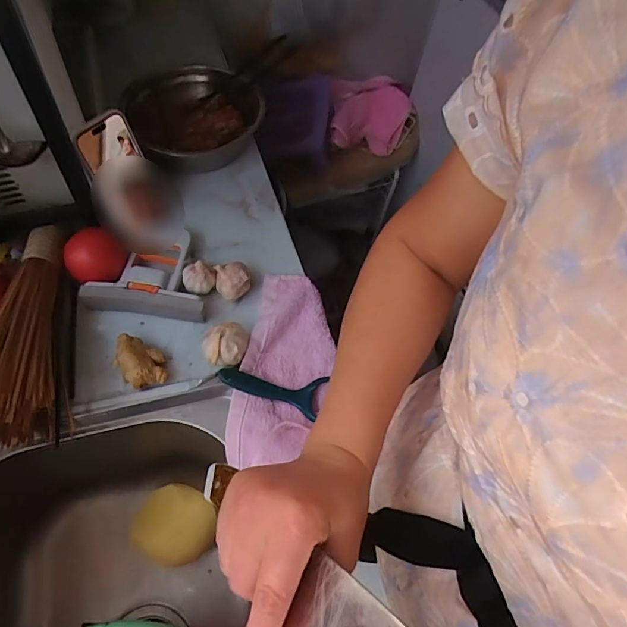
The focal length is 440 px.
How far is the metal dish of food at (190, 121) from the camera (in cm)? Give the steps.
Edge pixels: (120, 106), (264, 106)
Actual span: about 21.5 cm
Apparent span = 264 - 120 = 144 px
Depth = focal length * actual span / apparent span = 440 * 21.5 / 144 = 65.7 cm
